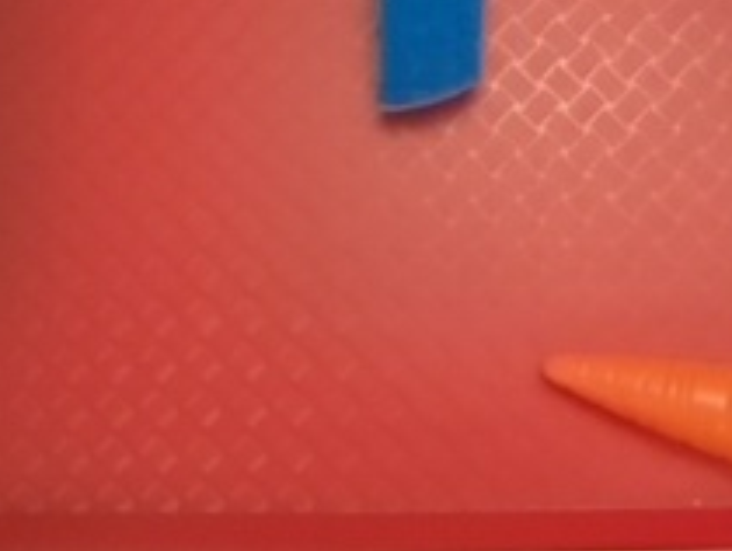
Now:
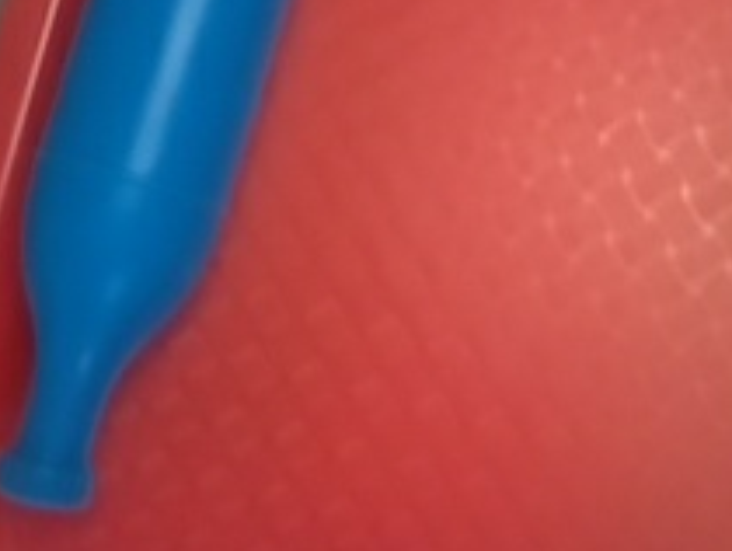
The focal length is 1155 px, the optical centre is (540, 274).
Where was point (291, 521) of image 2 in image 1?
[30, 321]
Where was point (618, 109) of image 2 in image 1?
out of view
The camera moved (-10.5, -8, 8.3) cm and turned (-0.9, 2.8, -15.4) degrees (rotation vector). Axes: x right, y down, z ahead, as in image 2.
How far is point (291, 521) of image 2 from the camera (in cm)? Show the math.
Same point in image 1: (30, 321)
Lens distortion: small
Corrected for the turn = (30, 321) rotated by (0.9, -2.8, 15.4) degrees = (-30, 156)
Parallax in y = 156 - 521 = -365 px
Pixels from centre = 156 - 274 = -118 px
Depth = (focal length * move down - pixels from centre * move ahead) / parallax = (1155 * (-8) - (-118) * 8.3) / (-365) = (-9240 - (-979.4)) / (-365) = -8260.6 / (-365) = 22.6 cm
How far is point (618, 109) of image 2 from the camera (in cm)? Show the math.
Same point in image 1: out of view, so can't triangulate
Depth ≈ 23.6 cm
